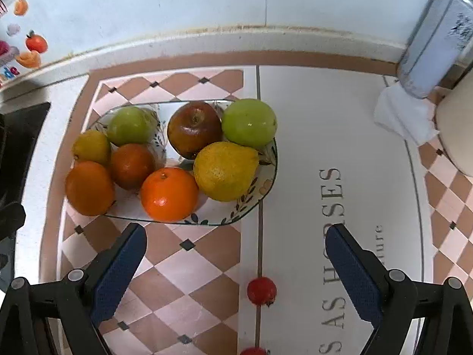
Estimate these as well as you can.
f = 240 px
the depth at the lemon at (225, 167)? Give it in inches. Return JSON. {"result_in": 8.6}
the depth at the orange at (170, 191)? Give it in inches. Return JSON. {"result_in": 8.6}
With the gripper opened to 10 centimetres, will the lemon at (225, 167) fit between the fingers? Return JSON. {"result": true}
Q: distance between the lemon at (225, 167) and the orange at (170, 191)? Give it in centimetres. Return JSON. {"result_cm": 5.8}
